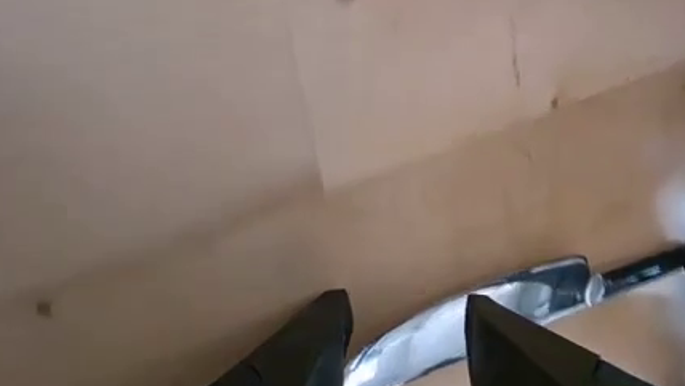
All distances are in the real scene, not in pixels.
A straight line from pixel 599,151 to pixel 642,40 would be 3.4 centimetres long.
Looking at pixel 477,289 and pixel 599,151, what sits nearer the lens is pixel 477,289.
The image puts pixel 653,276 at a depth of 16.6 centimetres.
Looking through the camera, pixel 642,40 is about 14.5 centimetres away.
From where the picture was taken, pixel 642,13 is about 14.3 centimetres away.
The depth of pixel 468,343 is 10.2 centimetres.
